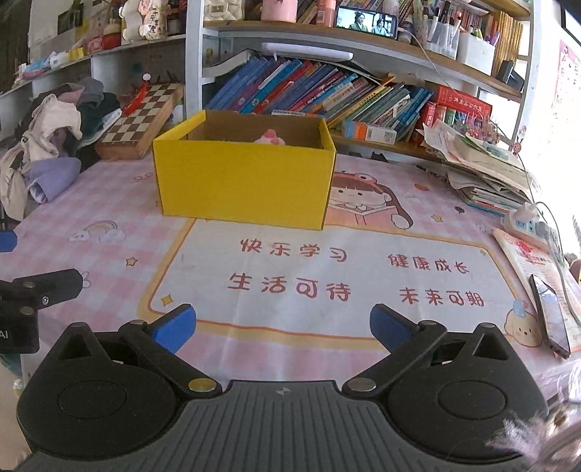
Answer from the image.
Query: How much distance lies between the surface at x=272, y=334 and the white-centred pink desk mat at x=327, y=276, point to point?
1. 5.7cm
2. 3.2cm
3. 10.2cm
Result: 3
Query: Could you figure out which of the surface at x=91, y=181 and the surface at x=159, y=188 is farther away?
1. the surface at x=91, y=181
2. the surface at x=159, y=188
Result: 1
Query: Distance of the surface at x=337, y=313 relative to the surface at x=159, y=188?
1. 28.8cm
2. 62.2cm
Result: 1
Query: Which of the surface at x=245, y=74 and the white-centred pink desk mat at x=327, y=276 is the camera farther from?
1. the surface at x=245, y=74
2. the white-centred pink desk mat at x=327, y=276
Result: 1
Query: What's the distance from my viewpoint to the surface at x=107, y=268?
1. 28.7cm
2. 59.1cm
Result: 1
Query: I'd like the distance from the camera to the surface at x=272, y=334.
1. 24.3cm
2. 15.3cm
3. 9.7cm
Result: 1
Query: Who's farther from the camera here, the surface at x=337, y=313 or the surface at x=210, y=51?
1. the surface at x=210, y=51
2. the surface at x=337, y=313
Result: 1
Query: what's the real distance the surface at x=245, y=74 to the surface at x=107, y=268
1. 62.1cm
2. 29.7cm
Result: 1
